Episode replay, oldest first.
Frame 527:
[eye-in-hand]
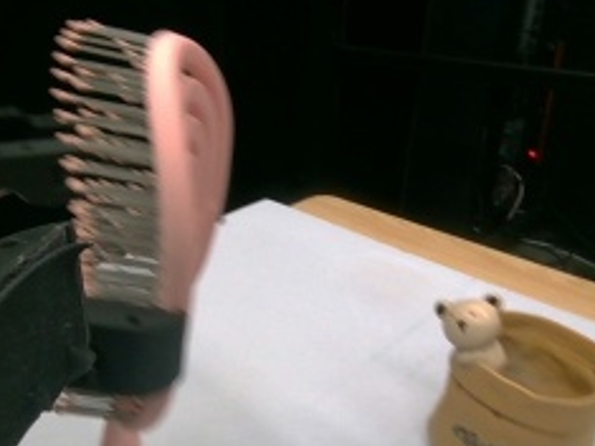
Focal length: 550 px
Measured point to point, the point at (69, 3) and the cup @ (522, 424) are 1117 mm apart.
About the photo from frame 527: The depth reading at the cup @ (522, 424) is 259 mm.
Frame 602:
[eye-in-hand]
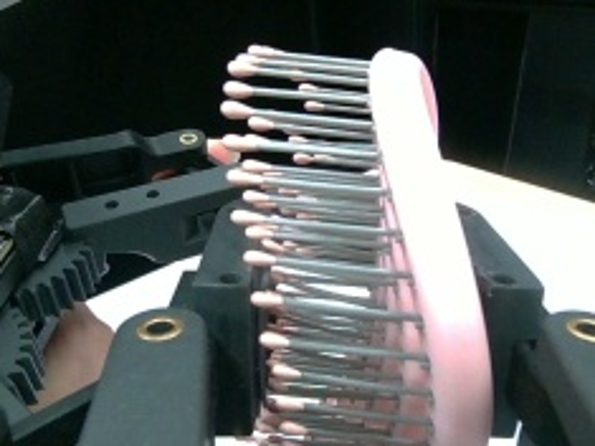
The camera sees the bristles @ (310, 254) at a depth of 93 mm.
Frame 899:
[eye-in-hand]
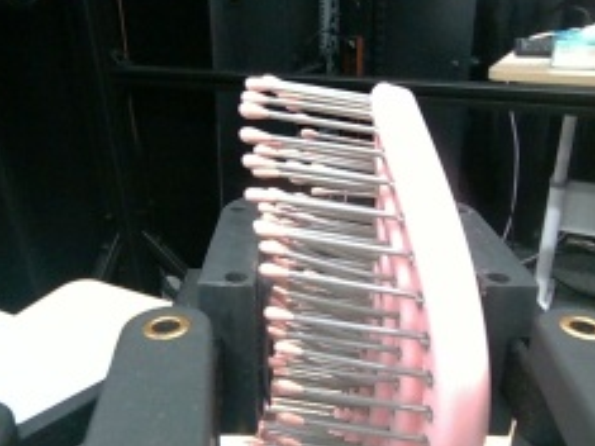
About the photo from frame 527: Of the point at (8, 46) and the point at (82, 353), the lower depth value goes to the point at (82, 353).
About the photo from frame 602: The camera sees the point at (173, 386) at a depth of 60 mm.
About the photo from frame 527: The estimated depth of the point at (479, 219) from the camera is 1818 mm.
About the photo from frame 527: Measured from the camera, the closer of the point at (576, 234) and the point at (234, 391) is the point at (234, 391).
